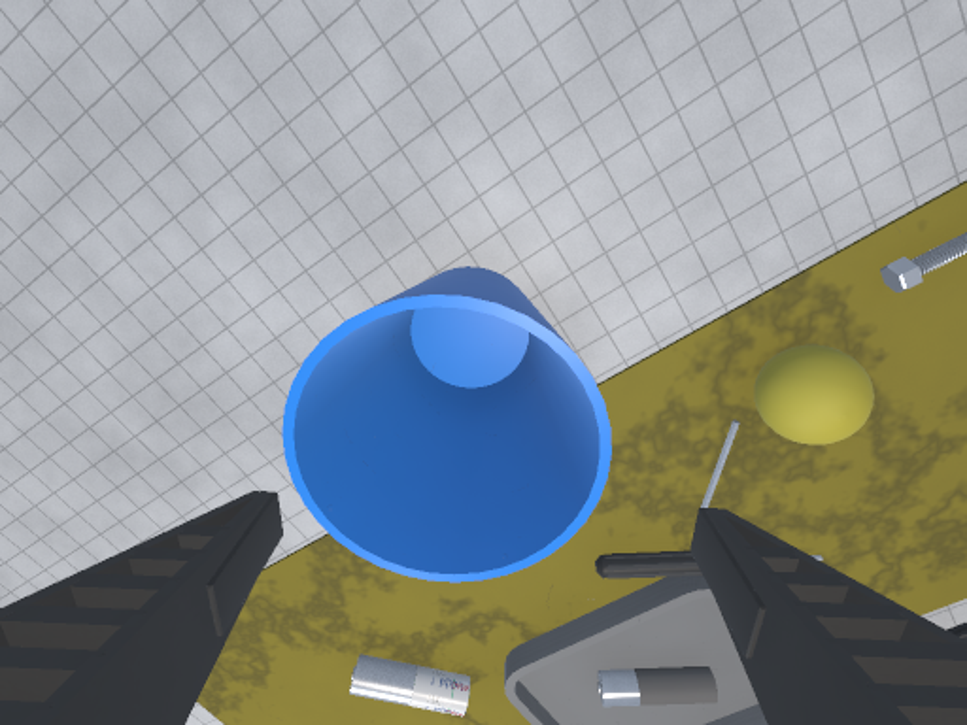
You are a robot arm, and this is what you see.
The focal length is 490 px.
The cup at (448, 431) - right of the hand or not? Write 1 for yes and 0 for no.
0
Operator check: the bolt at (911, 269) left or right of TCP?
right
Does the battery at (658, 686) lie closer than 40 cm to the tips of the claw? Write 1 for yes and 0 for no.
1
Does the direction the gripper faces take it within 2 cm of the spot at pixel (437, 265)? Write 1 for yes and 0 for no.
0
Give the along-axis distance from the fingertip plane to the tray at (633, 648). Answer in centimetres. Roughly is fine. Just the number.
15
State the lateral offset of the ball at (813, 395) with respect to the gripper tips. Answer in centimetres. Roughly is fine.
right: 13
